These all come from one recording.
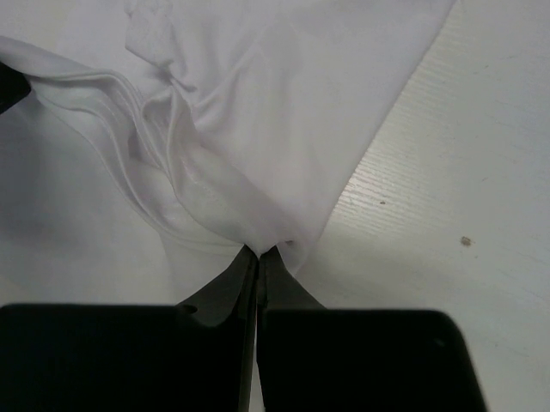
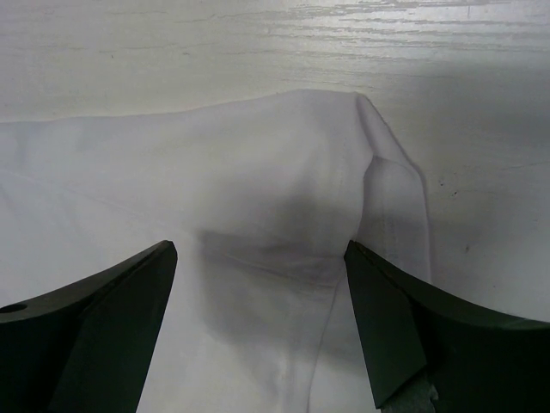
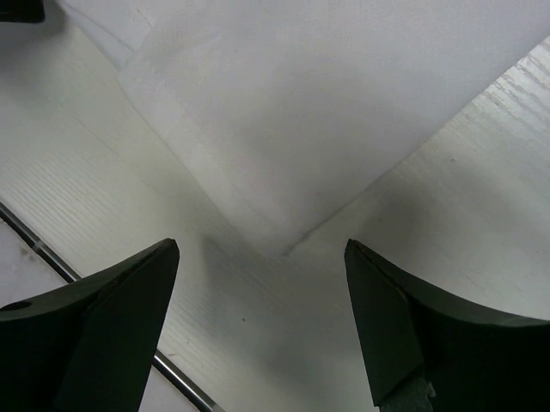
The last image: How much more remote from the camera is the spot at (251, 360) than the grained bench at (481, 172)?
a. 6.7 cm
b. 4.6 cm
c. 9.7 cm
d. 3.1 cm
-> a
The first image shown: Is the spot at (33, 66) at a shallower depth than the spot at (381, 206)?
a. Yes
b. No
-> a
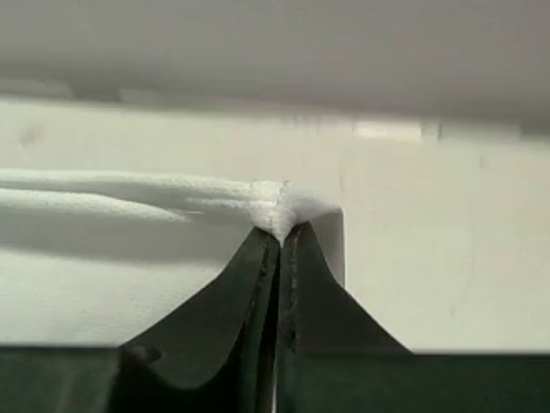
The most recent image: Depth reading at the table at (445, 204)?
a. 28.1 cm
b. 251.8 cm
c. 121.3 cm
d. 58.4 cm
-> d
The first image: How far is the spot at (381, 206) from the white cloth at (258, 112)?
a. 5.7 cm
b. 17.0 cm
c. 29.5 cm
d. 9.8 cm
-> d
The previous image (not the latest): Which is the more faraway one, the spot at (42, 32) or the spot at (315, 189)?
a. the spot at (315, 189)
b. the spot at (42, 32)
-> b
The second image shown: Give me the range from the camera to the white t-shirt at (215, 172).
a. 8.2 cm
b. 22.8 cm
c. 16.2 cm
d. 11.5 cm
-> c
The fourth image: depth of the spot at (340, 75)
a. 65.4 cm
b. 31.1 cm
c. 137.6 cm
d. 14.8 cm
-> a
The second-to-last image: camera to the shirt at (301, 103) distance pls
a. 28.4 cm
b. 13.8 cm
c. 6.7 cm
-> b
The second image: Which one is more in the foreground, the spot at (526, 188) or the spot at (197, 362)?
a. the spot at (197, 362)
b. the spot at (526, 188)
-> b
